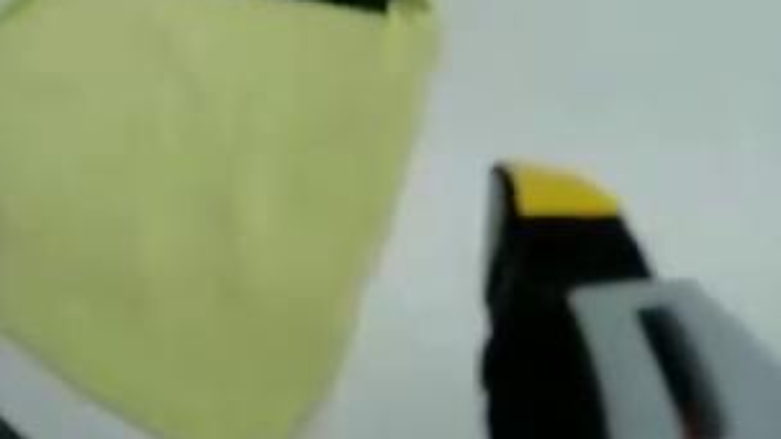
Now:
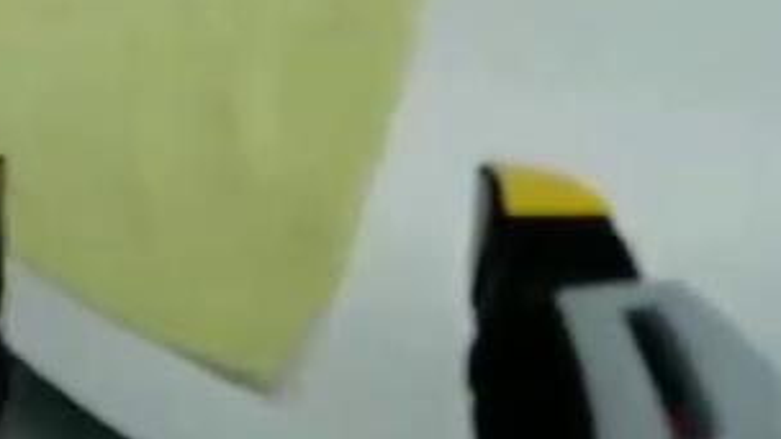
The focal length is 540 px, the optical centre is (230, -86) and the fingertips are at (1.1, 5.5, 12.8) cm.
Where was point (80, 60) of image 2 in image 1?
[84, 152]
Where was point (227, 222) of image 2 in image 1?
[223, 320]
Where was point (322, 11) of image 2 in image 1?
[323, 122]
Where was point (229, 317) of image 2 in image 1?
[225, 414]
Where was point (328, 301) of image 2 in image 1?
[326, 394]
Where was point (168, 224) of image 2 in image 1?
[163, 319]
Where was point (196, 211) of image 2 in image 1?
[192, 308]
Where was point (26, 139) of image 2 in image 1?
[27, 222]
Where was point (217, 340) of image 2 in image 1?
[211, 436]
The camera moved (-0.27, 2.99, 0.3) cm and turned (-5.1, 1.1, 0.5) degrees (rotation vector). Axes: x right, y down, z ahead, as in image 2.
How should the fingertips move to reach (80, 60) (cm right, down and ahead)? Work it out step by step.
In image 1: (84, 152)
Lens distortion: too large to triangulate
Depth by eye ≈ 27.6 cm
Right of the camera ≈ -8.0 cm
Down from the camera ≈ 7.9 cm
Offset = (right, down, depth) - fingertips = (-8.0, 7.9, 27.6) - (1.1, 5.5, 12.8) = (-9.1, 2.4, 14.8) cm
Would closing now pinch that exact spot? no
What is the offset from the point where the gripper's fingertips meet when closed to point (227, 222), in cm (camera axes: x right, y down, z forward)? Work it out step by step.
In image 1: (223, 320)
Lens distortion: too large to triangulate
Depth by eye ≈ 17.4 cm
Right of the camera ≈ -0.1 cm
Down from the camera ≈ 11.2 cm
Offset = (right, down, depth) - fingertips = (-0.1, 11.2, 17.4) - (1.1, 5.5, 12.8) = (-1.2, 5.7, 4.6) cm
Would closing now pinch that exact spot? no
